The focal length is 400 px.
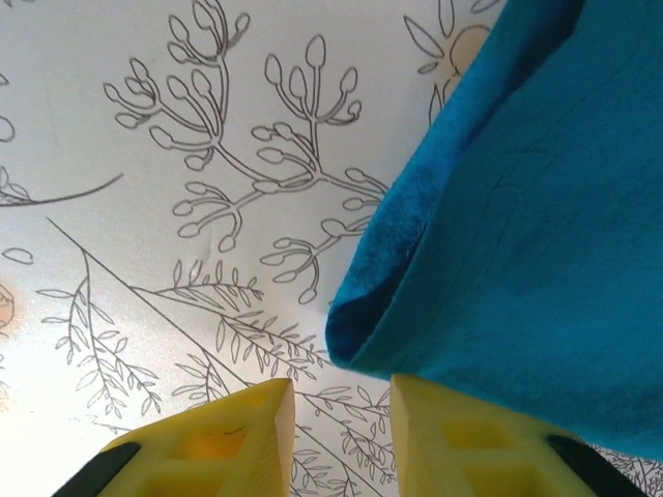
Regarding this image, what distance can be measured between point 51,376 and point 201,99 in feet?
0.29

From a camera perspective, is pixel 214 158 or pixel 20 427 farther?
pixel 20 427

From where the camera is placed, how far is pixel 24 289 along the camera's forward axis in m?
0.10

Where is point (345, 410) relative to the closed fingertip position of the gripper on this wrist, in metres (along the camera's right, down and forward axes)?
(0.001, 0.012, 0.022)

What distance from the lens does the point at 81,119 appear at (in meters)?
0.09

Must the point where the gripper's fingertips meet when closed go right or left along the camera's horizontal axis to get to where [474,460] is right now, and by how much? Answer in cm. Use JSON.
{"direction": "right", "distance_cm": 1.9}

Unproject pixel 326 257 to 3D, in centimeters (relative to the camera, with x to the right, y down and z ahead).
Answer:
(-0.2, 0.2, 9.8)

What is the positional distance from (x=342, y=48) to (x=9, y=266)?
0.311ft

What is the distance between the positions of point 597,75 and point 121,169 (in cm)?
10.4

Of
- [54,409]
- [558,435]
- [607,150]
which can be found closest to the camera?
[558,435]

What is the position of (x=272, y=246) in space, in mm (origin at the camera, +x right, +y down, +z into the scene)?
(-15, -1, 97)

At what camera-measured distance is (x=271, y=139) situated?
8.8cm

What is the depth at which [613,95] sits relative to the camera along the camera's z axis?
0.274 feet

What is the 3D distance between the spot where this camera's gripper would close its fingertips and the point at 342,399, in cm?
2.2

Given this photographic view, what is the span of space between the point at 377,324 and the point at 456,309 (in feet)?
0.07

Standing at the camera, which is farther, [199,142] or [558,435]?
[199,142]

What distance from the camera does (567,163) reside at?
8.9 cm

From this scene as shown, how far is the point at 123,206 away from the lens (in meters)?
0.09

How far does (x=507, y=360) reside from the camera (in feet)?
0.35

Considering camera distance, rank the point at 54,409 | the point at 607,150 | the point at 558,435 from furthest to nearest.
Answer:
1. the point at 54,409
2. the point at 607,150
3. the point at 558,435

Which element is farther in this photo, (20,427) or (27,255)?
(20,427)

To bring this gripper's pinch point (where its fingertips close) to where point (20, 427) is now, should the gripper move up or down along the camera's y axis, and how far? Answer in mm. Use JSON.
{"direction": "down", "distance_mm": 18}

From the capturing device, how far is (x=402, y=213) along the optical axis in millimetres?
93

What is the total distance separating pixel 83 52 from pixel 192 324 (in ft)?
0.22

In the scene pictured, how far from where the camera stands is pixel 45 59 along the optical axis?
0.08 meters

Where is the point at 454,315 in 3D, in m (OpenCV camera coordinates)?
(0.030, 0.017, 0.102)

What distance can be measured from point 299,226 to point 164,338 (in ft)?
0.16
